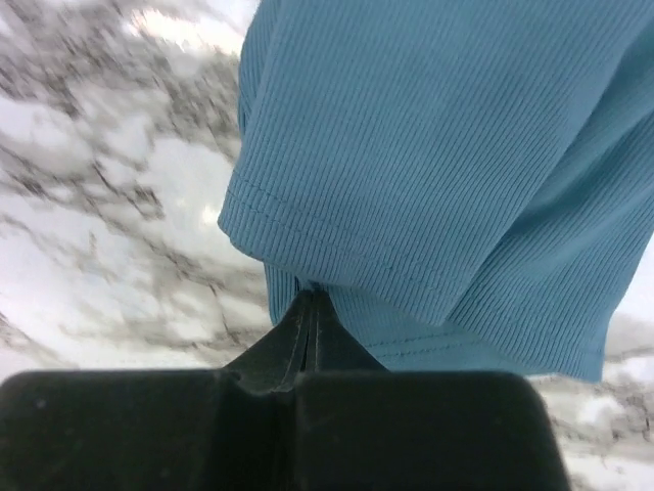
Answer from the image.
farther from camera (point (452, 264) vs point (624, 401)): point (624, 401)
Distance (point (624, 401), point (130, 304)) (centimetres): 20.5
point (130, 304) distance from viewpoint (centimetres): 15.8
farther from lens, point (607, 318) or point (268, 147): point (607, 318)
